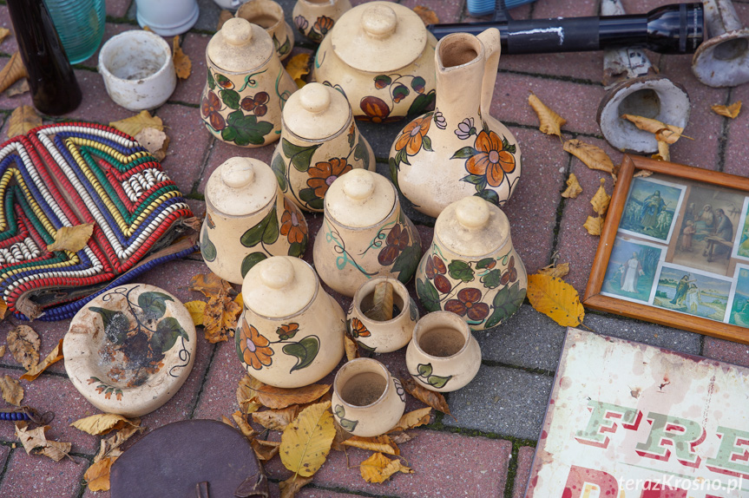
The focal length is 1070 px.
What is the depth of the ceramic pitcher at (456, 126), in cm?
109.8
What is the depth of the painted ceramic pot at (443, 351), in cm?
104.4
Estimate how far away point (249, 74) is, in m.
1.160
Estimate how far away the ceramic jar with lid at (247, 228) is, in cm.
107.3
